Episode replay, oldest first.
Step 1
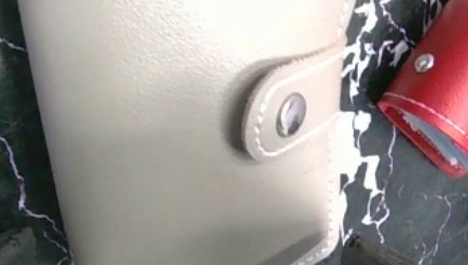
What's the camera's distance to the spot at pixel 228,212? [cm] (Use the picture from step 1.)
13.3
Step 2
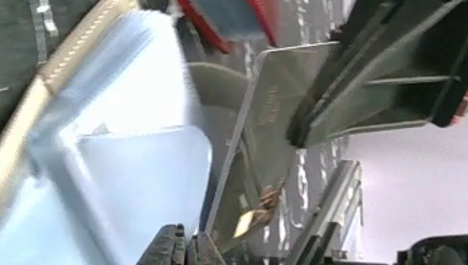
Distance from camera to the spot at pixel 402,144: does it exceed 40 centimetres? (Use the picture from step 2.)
Yes.
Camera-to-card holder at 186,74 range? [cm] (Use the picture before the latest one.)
11.3
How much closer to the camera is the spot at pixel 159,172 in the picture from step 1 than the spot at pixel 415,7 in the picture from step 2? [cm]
12.0
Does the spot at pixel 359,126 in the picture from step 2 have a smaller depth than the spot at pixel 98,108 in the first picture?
No.
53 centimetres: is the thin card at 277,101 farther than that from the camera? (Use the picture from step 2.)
No.
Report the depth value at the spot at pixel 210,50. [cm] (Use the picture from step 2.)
29.8
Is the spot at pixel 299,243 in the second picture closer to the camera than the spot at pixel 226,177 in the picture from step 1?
No.
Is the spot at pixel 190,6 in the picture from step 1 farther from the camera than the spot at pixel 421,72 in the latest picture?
No.
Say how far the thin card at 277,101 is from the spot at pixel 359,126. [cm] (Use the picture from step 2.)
5.0
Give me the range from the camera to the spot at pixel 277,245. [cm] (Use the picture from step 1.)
14.6
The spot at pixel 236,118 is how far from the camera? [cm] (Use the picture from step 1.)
12.3
